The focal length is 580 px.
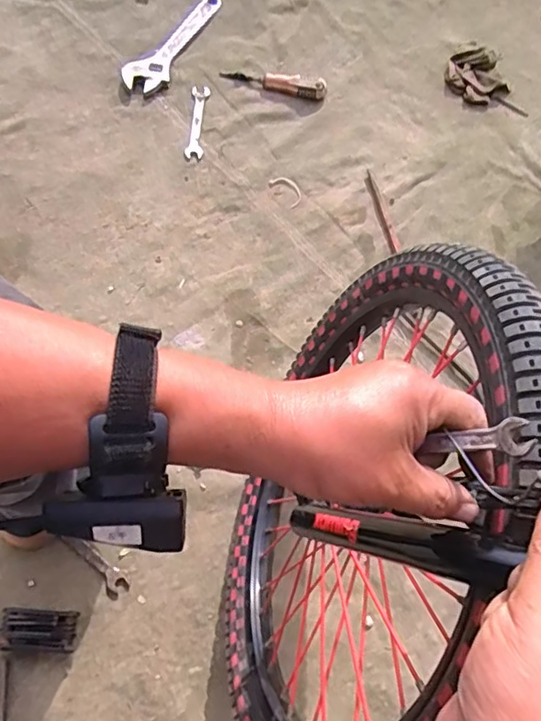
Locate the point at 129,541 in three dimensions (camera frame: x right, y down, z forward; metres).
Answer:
(-0.072, 0.093, 0.297)

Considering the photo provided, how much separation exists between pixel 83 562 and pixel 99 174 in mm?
579

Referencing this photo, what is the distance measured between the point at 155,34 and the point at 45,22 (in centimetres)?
18.1

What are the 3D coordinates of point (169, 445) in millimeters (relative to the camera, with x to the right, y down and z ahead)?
(-48, 40, 274)

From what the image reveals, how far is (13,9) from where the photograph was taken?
1.00 meters

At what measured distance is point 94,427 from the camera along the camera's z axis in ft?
0.86

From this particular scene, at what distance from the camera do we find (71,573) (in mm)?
717

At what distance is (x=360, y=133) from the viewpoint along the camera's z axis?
38.75 inches

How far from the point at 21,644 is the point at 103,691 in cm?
11.0

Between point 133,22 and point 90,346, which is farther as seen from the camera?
point 133,22

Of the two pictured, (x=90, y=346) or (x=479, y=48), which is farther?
(x=479, y=48)

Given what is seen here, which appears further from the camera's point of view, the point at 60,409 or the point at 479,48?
the point at 479,48

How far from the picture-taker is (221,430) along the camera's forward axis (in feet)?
0.91

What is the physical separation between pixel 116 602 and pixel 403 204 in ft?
2.40

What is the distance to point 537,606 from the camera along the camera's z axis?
0.21 metres

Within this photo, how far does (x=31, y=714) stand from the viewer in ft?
2.16

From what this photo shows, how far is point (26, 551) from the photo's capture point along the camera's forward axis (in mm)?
720

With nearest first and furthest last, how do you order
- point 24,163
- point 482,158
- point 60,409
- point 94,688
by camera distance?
point 60,409 → point 94,688 → point 24,163 → point 482,158

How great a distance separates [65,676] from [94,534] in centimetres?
50.0

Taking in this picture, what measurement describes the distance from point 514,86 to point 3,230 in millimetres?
916

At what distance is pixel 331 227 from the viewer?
934 millimetres

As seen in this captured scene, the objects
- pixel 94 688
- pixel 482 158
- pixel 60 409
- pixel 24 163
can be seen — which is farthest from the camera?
pixel 482 158

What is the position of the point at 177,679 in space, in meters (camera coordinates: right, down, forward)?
(-0.111, 0.379, 0.689)
